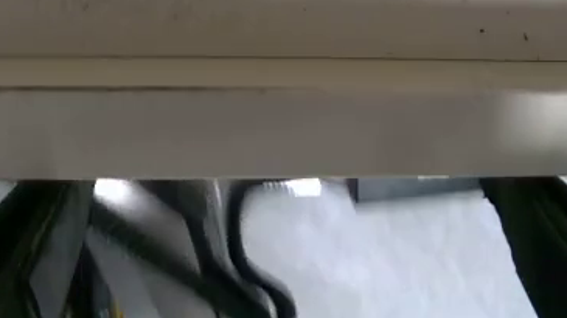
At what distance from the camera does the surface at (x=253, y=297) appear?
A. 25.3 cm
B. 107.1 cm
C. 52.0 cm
C
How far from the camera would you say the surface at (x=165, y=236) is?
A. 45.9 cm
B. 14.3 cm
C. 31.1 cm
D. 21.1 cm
A
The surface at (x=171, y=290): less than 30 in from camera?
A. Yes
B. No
A
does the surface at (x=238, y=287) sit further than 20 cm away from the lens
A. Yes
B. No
A
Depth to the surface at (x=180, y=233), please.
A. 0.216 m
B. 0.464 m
B
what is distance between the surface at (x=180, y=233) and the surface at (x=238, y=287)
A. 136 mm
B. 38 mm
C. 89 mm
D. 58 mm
C
